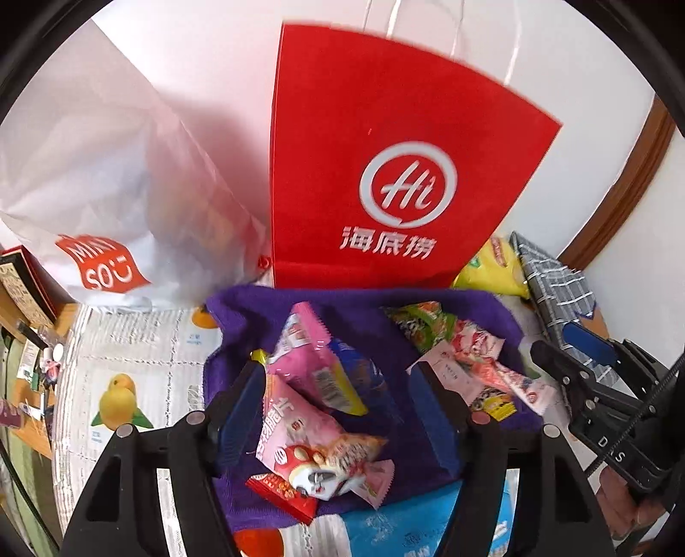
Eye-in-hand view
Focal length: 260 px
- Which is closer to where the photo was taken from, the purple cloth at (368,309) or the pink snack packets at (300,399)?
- The pink snack packets.
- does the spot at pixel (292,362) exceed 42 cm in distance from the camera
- No.
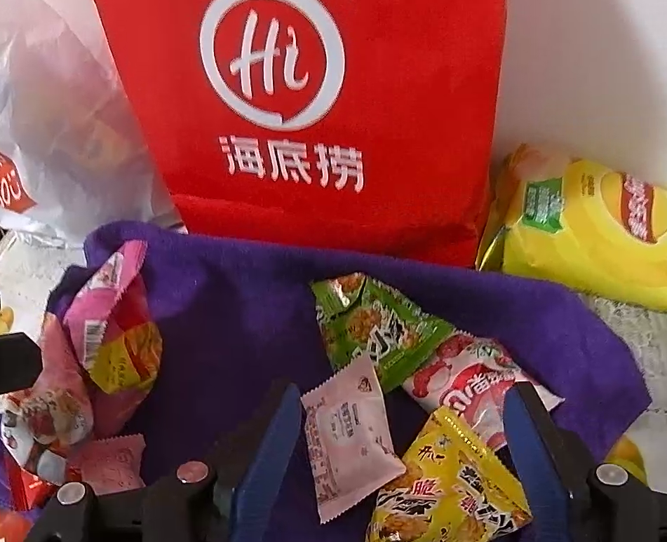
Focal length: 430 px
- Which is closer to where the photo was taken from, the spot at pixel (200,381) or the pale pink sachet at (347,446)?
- The pale pink sachet at (347,446).
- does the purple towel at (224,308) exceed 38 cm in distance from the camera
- No.
